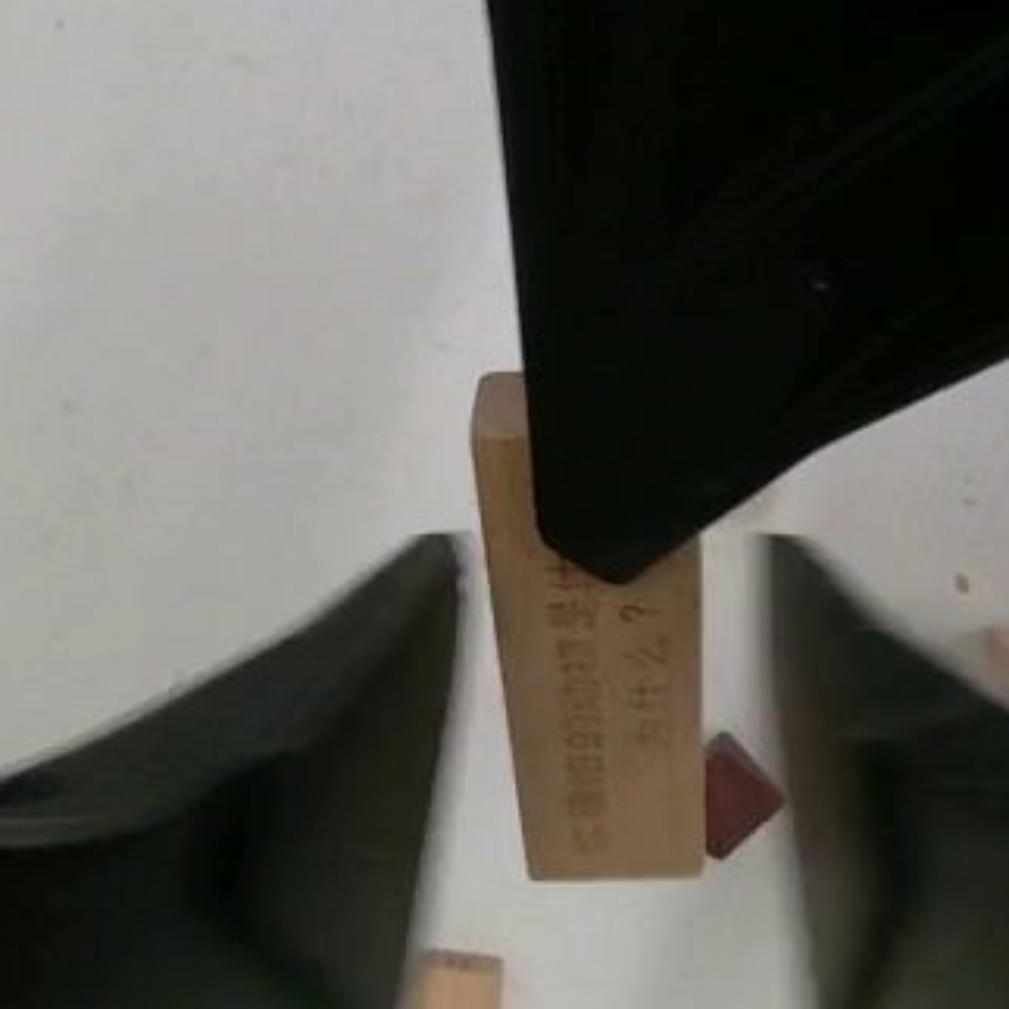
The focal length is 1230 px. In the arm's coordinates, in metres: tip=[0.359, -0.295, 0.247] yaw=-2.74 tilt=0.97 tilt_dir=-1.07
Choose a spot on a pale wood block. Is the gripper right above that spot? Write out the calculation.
Pale wood block: at (598, 657)
Going straight down, the gripper lands at: (604, 559)
Error right in the image ≈ -0.002 m
Error up in the image ≈ -0.012 m
Image right, in the arm's axes = (cos(yaw), sin(yaw)) = (cos(-2.74), sin(-2.74)) = (-0.920, -0.391)
Image up, in the arm's axes = (-sin(yaw), cos(yaw)) = (0.391, -0.920)
Move = error right × image right + error up × image up = -0.002 × (-0.920, -0.391) + (-0.012) × (0.391, -0.920) = (-0.003, 0.012) m
Goal = tip + move = (0.359, -0.295) + (-0.003, 0.012) = (0.356, -0.283) m
Length of the move = √((-0.003)² + 0.012²) = 0.012 m
Lined up (within 0.02 m)? 0.012 < 0.02, so yes
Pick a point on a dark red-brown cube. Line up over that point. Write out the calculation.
Dark red-brown cube: at (745, 798)
Going straight down, the gripper lands at: (604, 559)
Error right in the image ≈ 0.001 m
Error up in the image ≈ -0.077 m
Image right, in the arm's axes = (cos(yaw), sin(yaw)) = (cos(-2.74), sin(-2.74)) = (-0.920, -0.391)
Image up, in the arm's axes = (-sin(yaw), cos(yaw)) = (0.391, -0.920)
Move = error right × image right + error up × image up = 0.001 × (-0.920, -0.391) + (-0.077) × (0.391, -0.920) = (-0.031, 0.070) m
Goal = tip + move = (0.359, -0.295) + (-0.031, 0.070) = (0.328, -0.225) m
Length of the move = √((-0.031)² + 0.070²) = 0.077 m
Lined up to begin with (within 0.02 m)? 0.077 ≥ 0.02, so no
